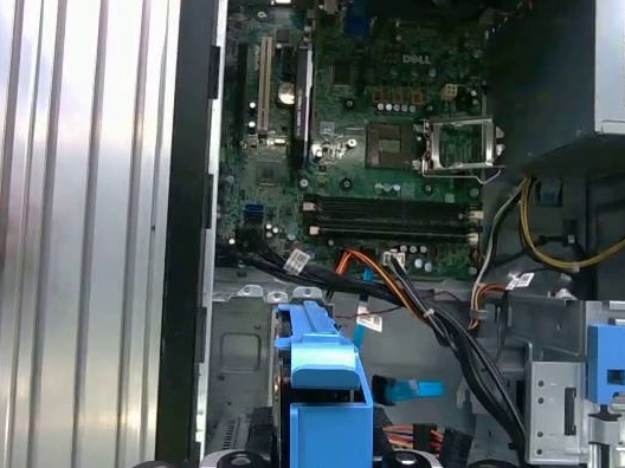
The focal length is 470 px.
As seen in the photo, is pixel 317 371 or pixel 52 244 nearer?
pixel 317 371

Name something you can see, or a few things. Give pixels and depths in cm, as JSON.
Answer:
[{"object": "motherboard", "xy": [382, 161], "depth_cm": 43.1}, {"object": "blue bracket", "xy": [322, 433], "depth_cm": 10.8}]

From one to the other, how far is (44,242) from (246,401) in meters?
0.24

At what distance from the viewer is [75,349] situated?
0.41 metres

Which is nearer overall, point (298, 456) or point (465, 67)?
point (298, 456)

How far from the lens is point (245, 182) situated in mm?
419

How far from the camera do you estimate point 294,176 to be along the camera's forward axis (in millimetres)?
425

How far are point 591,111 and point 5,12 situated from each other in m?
0.50

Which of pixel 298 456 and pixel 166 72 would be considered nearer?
pixel 298 456

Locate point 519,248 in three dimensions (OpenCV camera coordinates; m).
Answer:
(0.189, 0.014, 0.441)

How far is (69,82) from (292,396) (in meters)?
0.43

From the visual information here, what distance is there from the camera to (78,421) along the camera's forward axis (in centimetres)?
40.9

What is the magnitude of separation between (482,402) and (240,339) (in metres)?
0.21

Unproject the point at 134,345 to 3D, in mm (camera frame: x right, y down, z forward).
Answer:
(-163, 102, 418)

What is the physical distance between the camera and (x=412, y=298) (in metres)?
0.37

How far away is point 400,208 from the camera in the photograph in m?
0.42

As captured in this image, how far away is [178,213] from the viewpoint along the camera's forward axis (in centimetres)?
25.8

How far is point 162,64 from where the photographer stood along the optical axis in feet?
1.45
